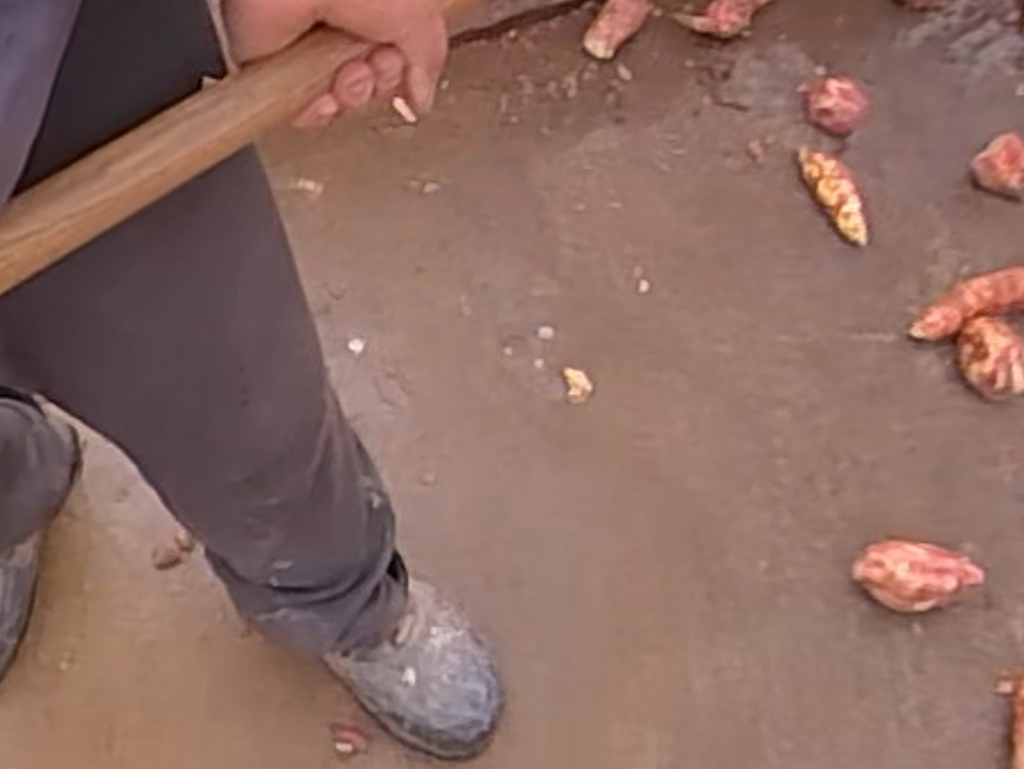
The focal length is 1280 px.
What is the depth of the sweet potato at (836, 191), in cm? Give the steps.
Edge pixels: (803, 147), (864, 246)
Actual size ≈ 13.8 cm
Size in pixels = sqrt((864 - 803)^2 + (246 - 147)^2) = 116 px
Depth = focal length * actual size / size in pixels = 1280 * 13.8 / 116 = 152.3 cm
